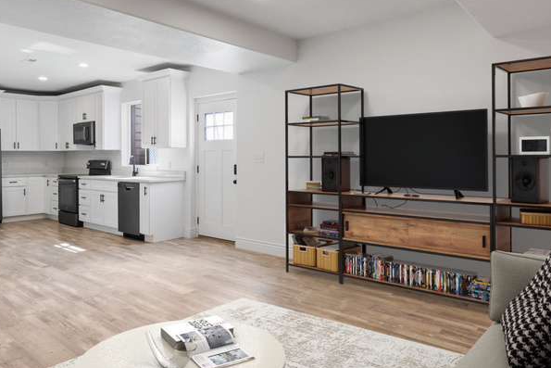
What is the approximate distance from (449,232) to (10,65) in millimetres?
6126

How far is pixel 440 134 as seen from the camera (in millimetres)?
3786

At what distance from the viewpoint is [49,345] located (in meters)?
2.95

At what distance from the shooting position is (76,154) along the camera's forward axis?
29.9 ft

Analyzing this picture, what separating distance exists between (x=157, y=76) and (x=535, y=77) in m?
4.97

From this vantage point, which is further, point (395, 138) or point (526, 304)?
point (395, 138)

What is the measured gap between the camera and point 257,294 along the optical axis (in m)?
3.93

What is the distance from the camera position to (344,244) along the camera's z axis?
4435 mm

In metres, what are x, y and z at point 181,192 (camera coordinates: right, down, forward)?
(-1.37, 0.11, 6.68)

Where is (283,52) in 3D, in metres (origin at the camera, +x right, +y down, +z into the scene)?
(0.09, -1.43, 4.84)

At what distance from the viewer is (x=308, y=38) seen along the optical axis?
4.93m

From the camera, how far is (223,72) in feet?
20.2

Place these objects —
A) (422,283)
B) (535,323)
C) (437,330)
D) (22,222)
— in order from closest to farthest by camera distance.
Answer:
(535,323) → (437,330) → (422,283) → (22,222)

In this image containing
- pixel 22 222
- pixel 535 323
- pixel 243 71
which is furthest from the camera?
pixel 22 222

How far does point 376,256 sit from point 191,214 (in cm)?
333

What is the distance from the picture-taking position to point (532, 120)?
3.53 m

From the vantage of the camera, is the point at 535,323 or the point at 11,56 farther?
the point at 11,56

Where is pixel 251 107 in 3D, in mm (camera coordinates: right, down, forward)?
(-295, -948, 5558)

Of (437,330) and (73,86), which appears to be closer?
(437,330)

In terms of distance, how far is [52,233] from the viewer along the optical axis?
23.4ft

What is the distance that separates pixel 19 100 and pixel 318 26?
21.4ft

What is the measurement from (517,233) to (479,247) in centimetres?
46

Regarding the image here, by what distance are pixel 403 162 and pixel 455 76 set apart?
34.4 inches
